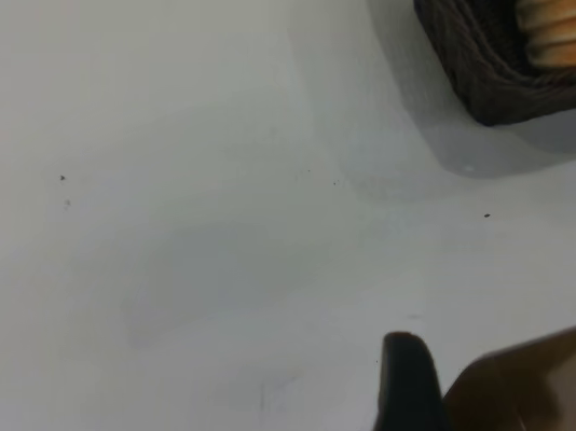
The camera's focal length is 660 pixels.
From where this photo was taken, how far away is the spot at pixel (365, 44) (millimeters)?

About 516 millimeters

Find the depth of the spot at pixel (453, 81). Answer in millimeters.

About 485 millimeters

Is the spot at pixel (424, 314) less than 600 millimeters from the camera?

Yes

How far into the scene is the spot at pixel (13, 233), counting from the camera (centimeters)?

About 46.1 centimeters

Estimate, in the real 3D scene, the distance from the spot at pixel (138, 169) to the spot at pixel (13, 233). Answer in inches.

About 3.7 inches

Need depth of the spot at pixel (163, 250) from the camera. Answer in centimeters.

About 45.3 centimeters

